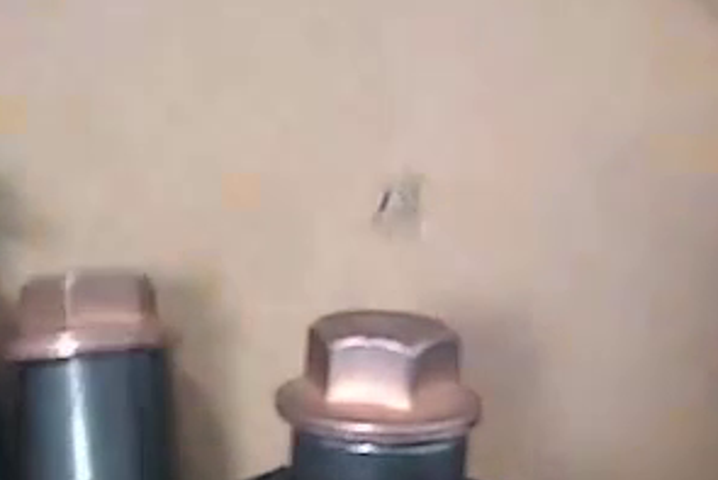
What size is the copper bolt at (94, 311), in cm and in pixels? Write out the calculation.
Actual size ≈ 1.4 cm
Edges: (19, 321), (154, 304)
Size in pixels = √((154 - 19)² + (321 - 304)²) = 136 px
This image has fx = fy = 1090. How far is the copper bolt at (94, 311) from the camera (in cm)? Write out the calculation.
Distance from the camera = focal length · actual size / size in pixels = 1090 · 1.4 / 136 = 11.2 cm
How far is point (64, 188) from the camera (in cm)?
13.6
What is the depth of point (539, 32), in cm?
15.8
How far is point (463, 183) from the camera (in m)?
0.151
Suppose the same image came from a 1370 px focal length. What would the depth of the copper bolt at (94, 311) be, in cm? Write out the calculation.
Distance from the camera = focal length · actual size / size in pixels = 1370 · 1.4 / 136 = 14.1 cm
